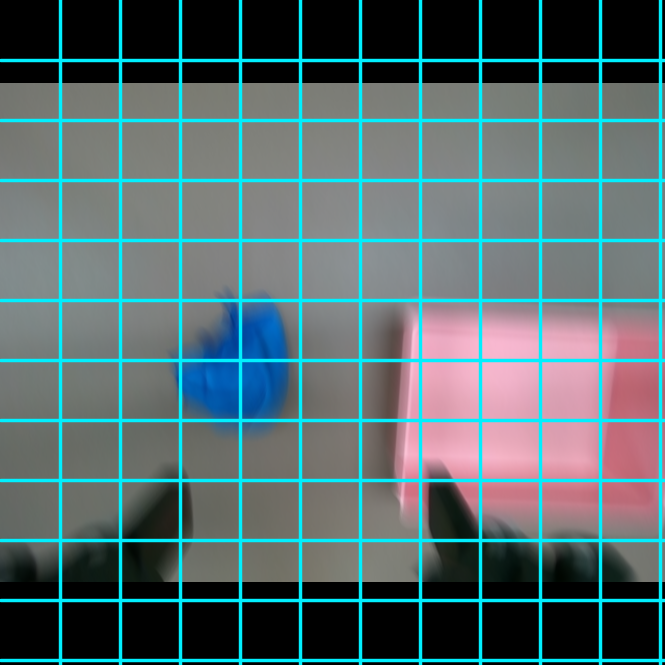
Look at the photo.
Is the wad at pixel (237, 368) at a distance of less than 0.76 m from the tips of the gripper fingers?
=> yes
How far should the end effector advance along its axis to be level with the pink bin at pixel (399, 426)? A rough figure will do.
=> ~0.34 m
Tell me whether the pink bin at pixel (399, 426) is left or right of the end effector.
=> right
